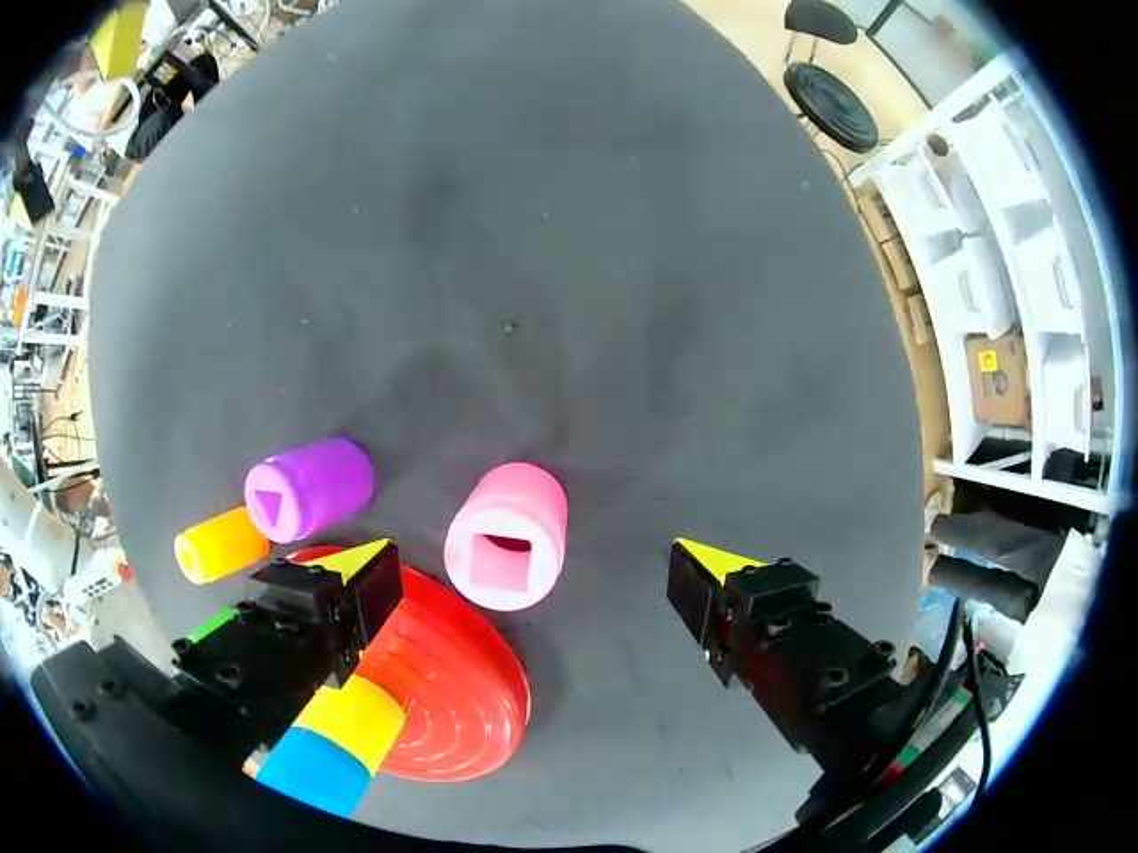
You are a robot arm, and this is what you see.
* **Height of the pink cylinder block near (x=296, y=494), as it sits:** 5.1 cm
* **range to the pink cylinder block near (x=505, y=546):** 10.5 cm
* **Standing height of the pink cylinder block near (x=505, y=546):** 5.3 cm
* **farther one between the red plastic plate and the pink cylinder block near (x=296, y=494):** the red plastic plate
